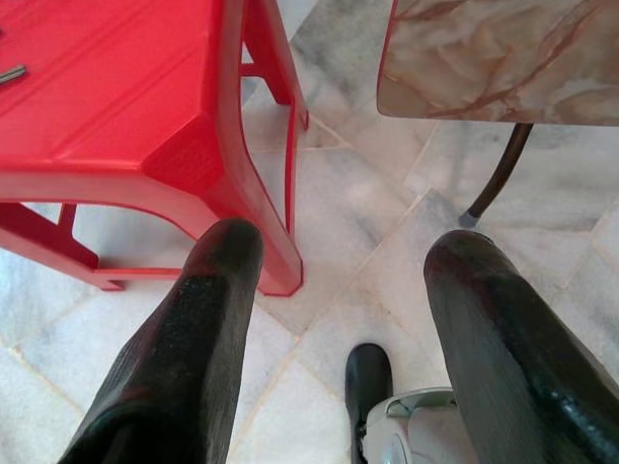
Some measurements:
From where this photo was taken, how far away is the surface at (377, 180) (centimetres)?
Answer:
70.7 cm.
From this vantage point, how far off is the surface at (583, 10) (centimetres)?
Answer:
31.2 cm.
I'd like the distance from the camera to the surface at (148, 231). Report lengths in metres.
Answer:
0.691 m.
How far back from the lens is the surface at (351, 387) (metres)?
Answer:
0.605 m.
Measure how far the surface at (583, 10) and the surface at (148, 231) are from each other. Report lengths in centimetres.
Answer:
64.0 cm.
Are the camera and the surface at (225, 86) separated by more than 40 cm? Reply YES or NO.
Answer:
NO.
